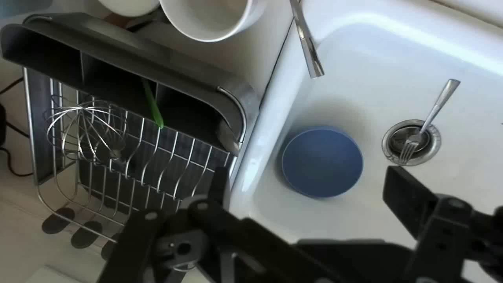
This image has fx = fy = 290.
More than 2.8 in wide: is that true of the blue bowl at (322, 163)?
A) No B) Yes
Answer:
B
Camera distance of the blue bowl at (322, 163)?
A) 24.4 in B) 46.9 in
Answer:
A
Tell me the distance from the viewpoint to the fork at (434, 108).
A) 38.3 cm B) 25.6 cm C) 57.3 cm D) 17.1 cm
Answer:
C
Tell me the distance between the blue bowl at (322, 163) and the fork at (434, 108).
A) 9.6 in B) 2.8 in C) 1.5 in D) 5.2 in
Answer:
A
